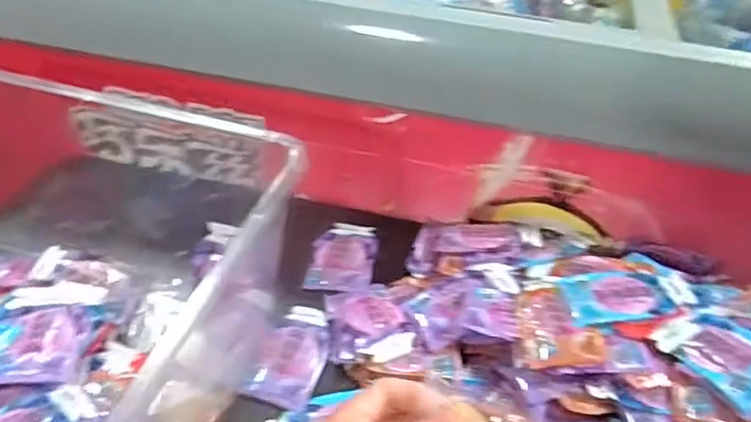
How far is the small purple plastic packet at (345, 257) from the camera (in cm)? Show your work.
Edge pixels: (303, 288), (375, 228)
True span ≈ 7.4 cm
Span in pixels = √((375 − 303)² + (288 − 228)²) = 94 px
Focal length ≈ 620 px
Depth = focal length × true span ÷ span in pixels = 620 × 7.4 ÷ 94 = 48.8 cm
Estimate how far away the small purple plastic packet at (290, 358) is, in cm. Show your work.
Edge pixels: (319, 309), (272, 405)
True span ≈ 7.1 cm
Span in pixels = √((319 − 272)² + (405 − 309)²) = 107 px
Depth = focal length × true span ÷ span in pixels = 620 × 7.1 ÷ 107 = 41.1 cm
